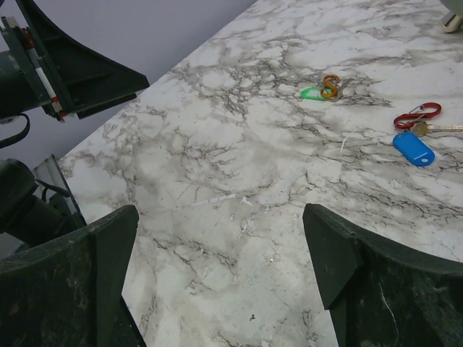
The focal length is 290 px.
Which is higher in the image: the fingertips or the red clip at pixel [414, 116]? The red clip at pixel [414, 116].
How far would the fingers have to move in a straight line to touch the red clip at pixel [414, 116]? Approx. 275 mm.
